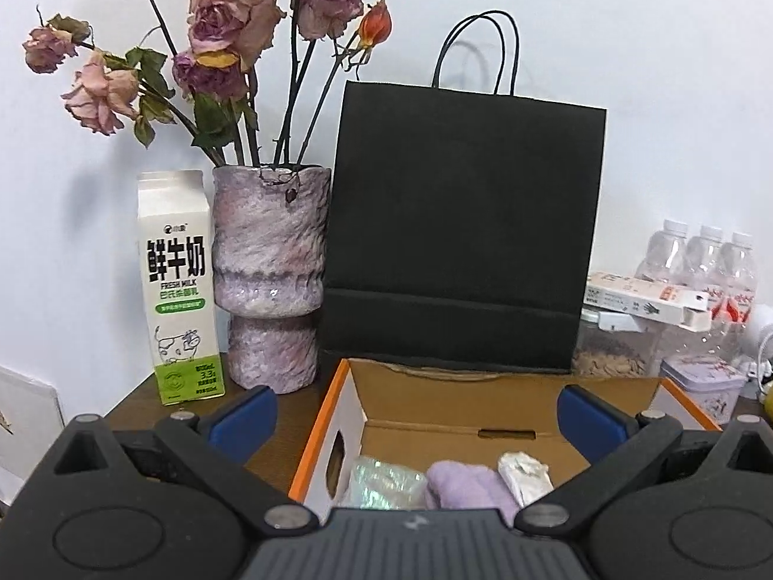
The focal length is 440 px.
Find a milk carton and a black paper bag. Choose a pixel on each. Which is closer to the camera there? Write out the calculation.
Milk carton: pixel (176, 234), depth ~ 36.5 cm
Black paper bag: pixel (464, 210), depth ~ 40.2 cm
Depths: 36.5 < 40.2
Closer: milk carton
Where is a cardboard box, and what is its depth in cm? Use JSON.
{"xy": [389, 412], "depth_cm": 41.0}
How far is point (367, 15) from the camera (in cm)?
26.3
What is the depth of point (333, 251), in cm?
41.2
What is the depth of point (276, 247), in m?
0.397
